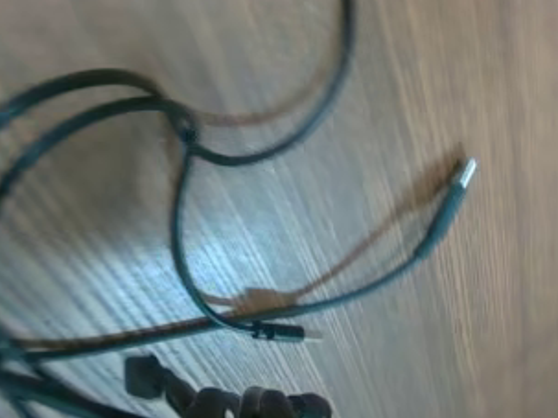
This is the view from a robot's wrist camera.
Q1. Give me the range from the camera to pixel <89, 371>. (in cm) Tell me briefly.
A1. Along the camera's viewing axis, pixel <89, 371> is 23.3 cm out.

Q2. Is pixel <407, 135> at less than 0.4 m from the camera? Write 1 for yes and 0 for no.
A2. 1

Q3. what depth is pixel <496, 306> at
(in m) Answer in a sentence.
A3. The estimated depth of pixel <496, 306> from the camera is 0.365 m.

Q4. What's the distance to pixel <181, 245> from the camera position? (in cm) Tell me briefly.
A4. The camera is separated from pixel <181, 245> by 22.4 cm.

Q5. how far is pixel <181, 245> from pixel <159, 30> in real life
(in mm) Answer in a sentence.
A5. Pixel <181, 245> lies at a distance from pixel <159, 30> of about 82 mm.

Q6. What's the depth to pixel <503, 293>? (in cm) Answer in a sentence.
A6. The estimated depth of pixel <503, 293> from the camera is 36.0 cm.

